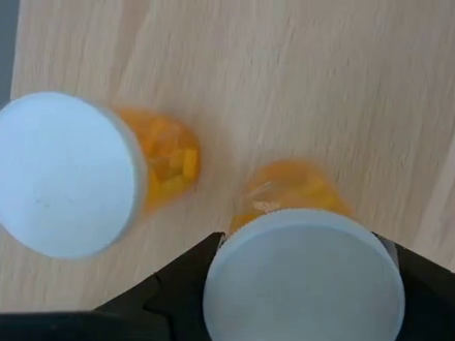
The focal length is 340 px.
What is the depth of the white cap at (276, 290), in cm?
7.2
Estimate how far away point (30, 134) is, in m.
0.077
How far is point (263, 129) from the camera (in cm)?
14.5
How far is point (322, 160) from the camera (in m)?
0.144
